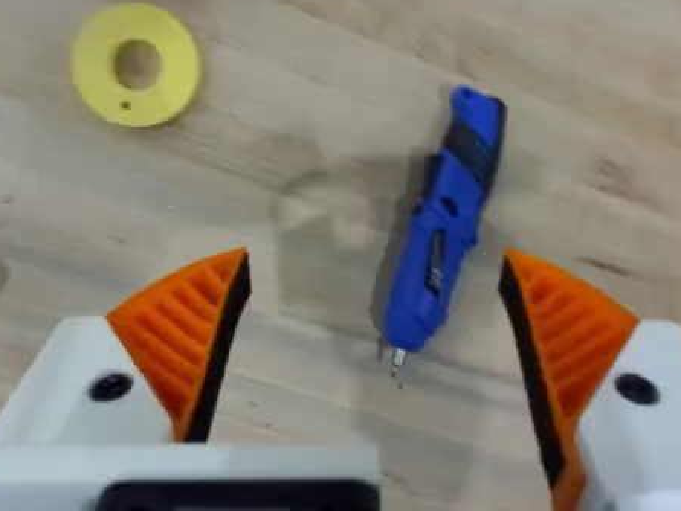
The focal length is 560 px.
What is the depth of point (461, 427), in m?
0.464
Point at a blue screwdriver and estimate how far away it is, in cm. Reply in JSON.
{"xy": [461, 167], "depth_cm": 40.6}
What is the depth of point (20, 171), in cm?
41.6
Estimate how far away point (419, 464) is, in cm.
46.3
